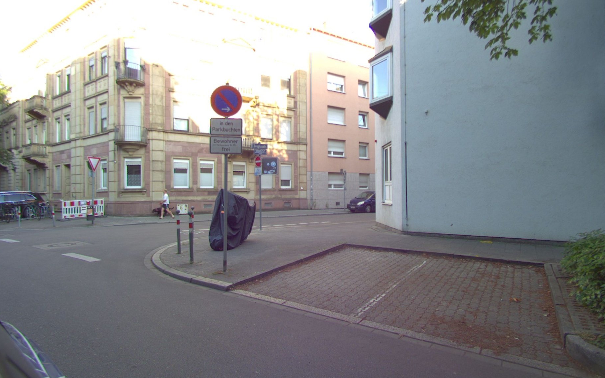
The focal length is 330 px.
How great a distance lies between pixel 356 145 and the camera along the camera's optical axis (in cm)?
2915

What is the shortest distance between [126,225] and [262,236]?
933 centimetres

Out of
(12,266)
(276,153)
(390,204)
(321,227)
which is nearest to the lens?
(12,266)

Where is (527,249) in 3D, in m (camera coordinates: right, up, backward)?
(5.21, -1.36, -7.80)

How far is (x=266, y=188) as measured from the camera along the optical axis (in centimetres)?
2430

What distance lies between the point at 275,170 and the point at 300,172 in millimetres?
13148

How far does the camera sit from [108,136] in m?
20.1

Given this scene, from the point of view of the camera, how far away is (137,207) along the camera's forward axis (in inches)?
757

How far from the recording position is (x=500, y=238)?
28.6ft

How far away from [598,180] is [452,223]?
3248 millimetres

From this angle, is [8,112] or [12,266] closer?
[12,266]

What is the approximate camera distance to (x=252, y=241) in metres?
9.92

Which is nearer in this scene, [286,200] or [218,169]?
[218,169]

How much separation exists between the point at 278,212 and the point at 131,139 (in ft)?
35.5

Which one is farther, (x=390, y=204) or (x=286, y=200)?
(x=286, y=200)

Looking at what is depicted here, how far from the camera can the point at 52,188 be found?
2488 cm

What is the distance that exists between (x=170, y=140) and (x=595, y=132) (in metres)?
19.7

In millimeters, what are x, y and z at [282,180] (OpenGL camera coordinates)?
(-1514, 609, -25110)

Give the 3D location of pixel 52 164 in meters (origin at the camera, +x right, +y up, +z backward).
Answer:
(-19.30, 1.87, -24.92)

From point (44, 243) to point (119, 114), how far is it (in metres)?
11.6

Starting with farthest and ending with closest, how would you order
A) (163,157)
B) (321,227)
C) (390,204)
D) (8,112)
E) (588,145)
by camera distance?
1. (8,112)
2. (163,157)
3. (321,227)
4. (390,204)
5. (588,145)

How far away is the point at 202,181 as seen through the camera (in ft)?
71.3

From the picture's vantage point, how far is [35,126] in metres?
27.1
